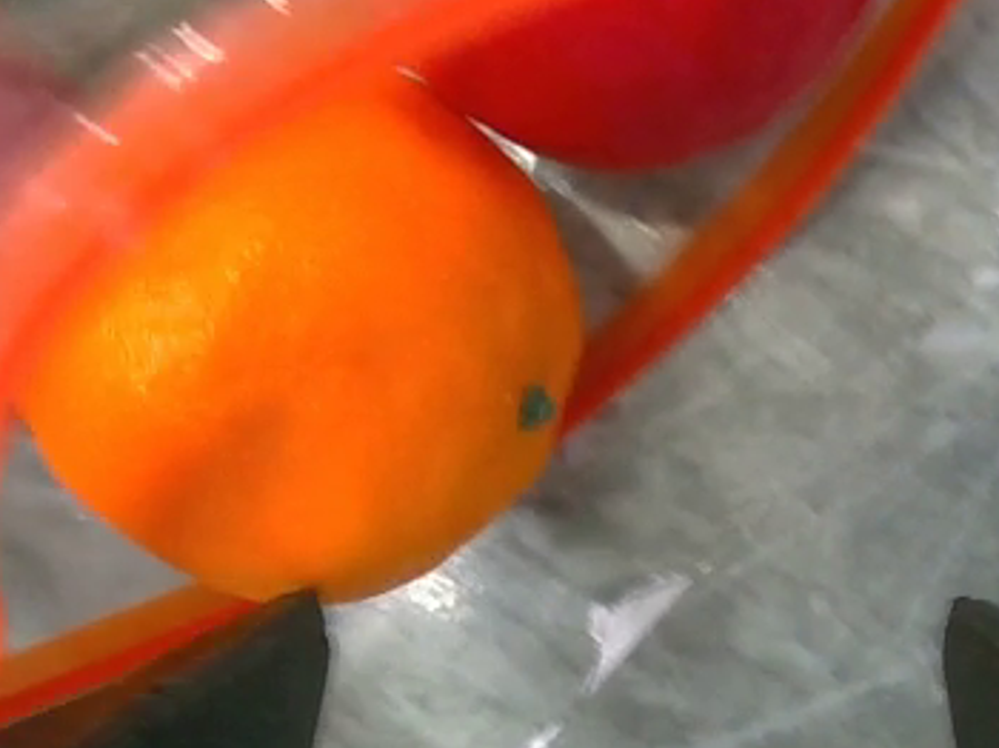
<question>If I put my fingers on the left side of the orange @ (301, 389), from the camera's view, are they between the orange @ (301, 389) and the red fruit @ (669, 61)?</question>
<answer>No</answer>
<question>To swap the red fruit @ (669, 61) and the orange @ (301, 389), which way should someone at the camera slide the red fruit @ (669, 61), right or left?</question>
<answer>Left</answer>
